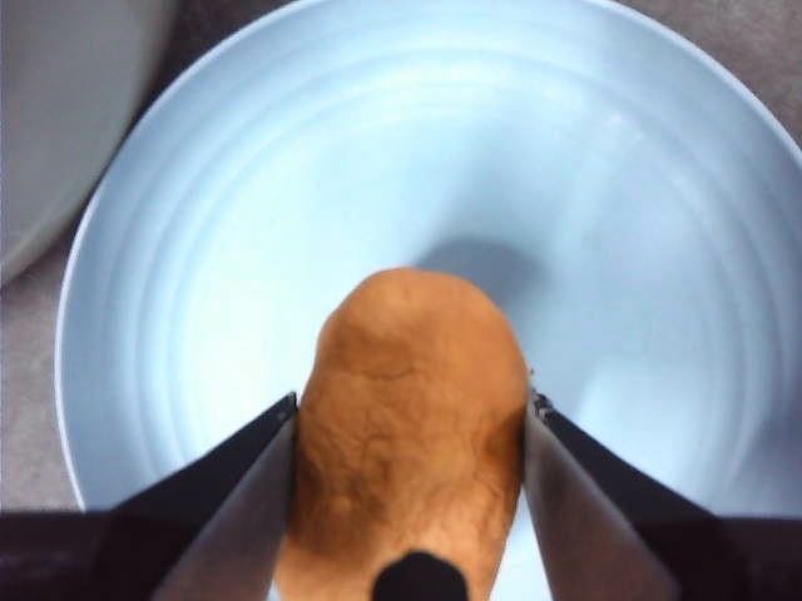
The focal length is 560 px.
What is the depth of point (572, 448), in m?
0.10
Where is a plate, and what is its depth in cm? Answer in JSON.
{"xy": [553, 153], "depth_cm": 15.0}
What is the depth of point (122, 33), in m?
0.13
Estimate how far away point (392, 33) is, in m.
0.14
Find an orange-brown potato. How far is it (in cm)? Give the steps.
Pixel: (410, 413)
Edge pixels: (299, 427), (520, 458)
Size in pixels = sqrt((520 - 299)^2 + (458 - 427)^2) = 223 px
Actual size: about 4.5 cm
Distance from the camera = focal length * actual size / size in pixels = 560 * 4.5 / 223 = 11.3 cm
